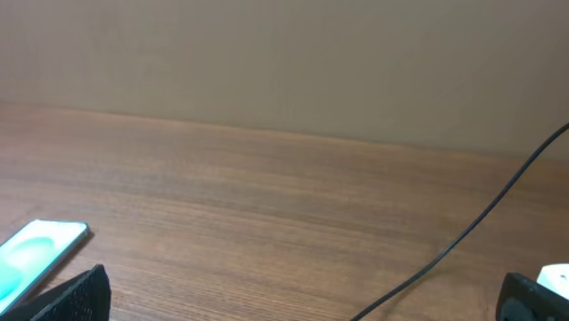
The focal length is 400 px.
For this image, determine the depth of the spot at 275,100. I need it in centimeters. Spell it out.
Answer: Sixty-five centimetres
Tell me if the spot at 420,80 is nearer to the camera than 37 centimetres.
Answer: No
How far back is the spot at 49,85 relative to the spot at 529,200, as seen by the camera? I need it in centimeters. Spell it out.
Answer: Thirty centimetres
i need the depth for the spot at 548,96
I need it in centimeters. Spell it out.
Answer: Fifty-three centimetres
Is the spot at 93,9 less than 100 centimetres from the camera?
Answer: Yes
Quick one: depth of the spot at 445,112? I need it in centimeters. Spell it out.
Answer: Fifty-eight centimetres
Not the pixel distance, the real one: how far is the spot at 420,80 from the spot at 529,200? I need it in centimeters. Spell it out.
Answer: Twenty-two centimetres
